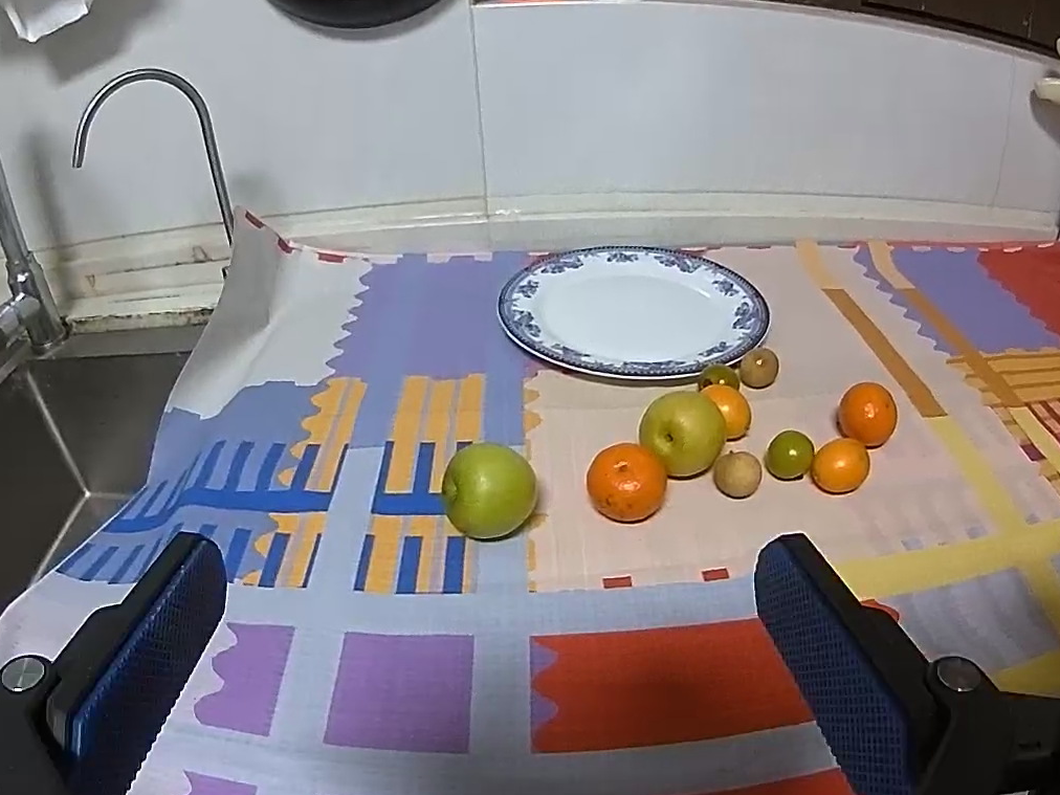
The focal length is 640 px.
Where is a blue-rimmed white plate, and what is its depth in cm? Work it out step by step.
Location: (628, 312)
Edges: (497, 305), (767, 319)
Span in the image = √((767 − 497)² + (319 − 305)²) = 270 px
True span ≈ 21.8 cm
Depth = focal length × true span / span in the image = 640 × 21.8 / 270 = 51.7 cm
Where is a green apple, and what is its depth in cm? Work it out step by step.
Location: (488, 487)
Edges: (441, 491), (536, 491)
Span in the image = 536 − 441 = 95 px
True span ≈ 4.8 cm
Depth = focal length × true span / span in the image = 640 × 4.8 / 95 = 32.3 cm
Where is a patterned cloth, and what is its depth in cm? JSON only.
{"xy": [547, 747], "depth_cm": 22.7}
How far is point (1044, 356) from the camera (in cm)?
41.8
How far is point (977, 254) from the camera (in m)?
0.57
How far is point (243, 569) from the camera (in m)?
0.32
